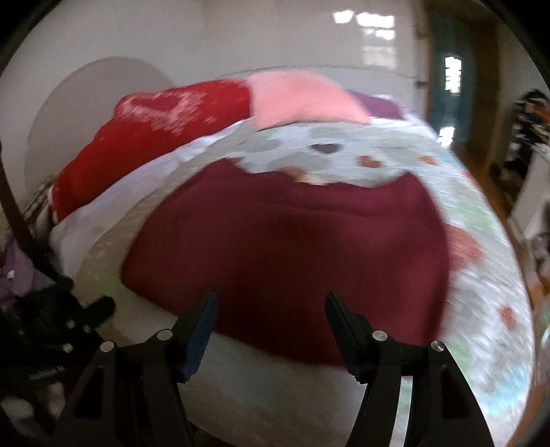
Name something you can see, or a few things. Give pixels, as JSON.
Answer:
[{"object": "maroon garment", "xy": [289, 241]}, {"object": "bed", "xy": [481, 275]}]

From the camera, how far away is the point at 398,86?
1.352 meters

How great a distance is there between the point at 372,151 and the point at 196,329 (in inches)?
19.92

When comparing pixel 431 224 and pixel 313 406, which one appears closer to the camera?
pixel 313 406

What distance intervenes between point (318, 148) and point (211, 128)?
39.9 cm

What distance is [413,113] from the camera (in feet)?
2.490

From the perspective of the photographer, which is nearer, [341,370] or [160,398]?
[160,398]

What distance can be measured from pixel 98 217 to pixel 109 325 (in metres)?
0.300

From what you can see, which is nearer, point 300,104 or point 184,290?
point 184,290

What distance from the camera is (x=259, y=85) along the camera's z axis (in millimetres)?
640

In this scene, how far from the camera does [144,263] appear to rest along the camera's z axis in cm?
21.0

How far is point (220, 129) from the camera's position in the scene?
0.669 meters

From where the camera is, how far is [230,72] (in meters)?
1.791

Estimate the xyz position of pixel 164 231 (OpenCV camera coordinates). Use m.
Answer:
(-0.128, -0.007, 0.231)

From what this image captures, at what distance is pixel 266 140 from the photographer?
529 millimetres

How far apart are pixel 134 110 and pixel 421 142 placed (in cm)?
90.9

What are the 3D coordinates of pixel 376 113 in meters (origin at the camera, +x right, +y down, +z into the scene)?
(0.428, -0.507, 0.678)

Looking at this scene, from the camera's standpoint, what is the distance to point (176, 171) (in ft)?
1.498
